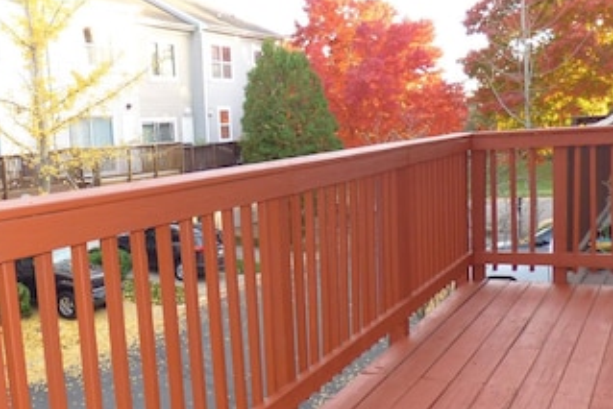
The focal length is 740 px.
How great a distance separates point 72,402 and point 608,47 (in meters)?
14.4

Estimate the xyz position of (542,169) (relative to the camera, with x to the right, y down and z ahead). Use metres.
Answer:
(7.13, -1.02, 24.56)

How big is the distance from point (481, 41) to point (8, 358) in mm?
17924

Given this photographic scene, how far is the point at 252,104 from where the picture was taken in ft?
61.3

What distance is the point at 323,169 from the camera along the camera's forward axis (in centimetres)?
257

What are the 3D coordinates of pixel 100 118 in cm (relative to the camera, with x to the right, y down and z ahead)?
(-460, -195, 1633)

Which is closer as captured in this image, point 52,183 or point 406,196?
point 406,196

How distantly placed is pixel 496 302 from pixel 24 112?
10.7m

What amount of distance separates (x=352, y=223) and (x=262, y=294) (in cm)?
74

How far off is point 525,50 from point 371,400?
48.0 ft

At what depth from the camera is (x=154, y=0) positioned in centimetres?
2059

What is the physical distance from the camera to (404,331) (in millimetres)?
3569

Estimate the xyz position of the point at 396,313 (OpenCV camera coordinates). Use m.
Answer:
(0.39, 0.49, 3.38)

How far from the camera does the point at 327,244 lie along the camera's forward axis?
2669 mm

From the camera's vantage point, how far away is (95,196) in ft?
5.00

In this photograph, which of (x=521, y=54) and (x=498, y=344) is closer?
(x=498, y=344)

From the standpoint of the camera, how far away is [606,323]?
3892 mm

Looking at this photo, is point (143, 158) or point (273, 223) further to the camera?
point (143, 158)

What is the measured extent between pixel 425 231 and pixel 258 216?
1.76 meters

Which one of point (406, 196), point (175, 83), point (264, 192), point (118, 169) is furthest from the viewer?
point (175, 83)

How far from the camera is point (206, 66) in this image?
21031 mm

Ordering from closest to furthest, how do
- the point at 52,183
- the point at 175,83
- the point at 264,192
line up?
the point at 264,192, the point at 52,183, the point at 175,83

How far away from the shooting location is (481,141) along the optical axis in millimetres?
4609
